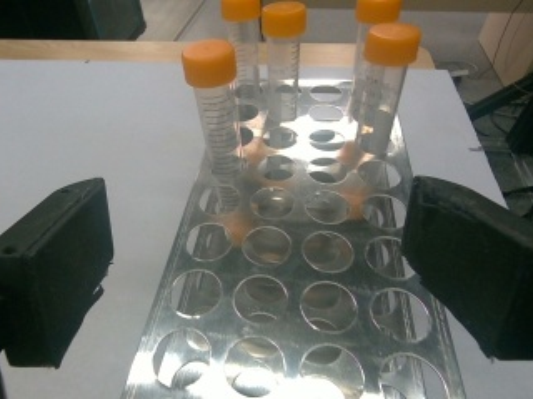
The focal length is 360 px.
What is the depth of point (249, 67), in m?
0.21
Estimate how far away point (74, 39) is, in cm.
147.2
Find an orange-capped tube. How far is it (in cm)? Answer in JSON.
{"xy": [392, 37], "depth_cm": 14.2}
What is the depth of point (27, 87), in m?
0.40
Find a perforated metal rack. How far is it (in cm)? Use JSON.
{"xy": [297, 315], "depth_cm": 12.5}
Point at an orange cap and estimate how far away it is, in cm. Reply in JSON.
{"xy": [209, 54], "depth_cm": 13.6}
